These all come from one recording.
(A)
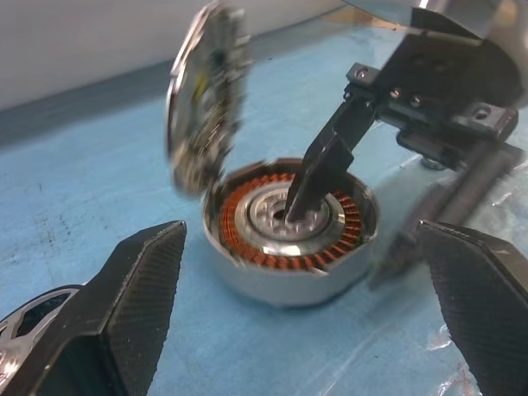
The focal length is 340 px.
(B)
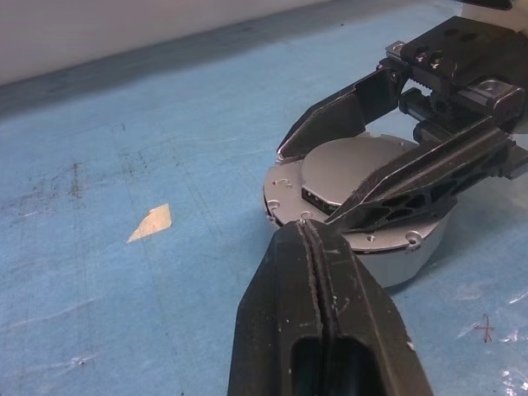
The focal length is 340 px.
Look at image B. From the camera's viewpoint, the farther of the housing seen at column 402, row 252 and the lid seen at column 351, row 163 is the lid.
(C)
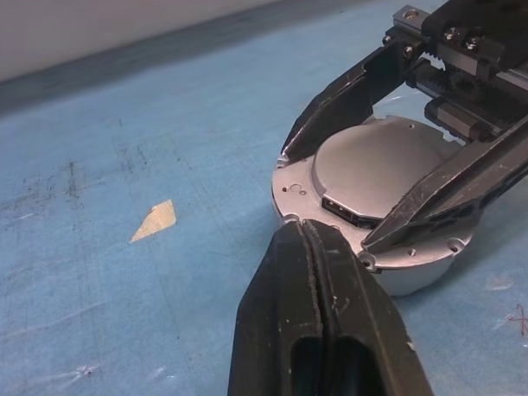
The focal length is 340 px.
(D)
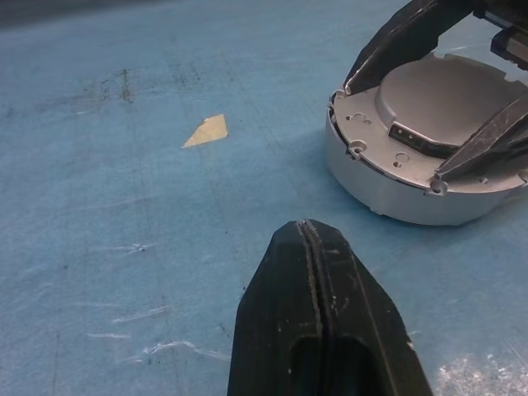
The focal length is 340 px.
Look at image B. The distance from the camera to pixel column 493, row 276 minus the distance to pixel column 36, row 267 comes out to -4.7 centimetres.
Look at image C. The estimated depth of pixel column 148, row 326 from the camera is 15.9 centimetres.
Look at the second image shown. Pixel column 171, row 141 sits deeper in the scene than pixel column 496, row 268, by 13.9 centimetres.
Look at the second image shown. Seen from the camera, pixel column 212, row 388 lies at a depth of 14.1 centimetres.
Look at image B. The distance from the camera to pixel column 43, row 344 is 16.7 centimetres.
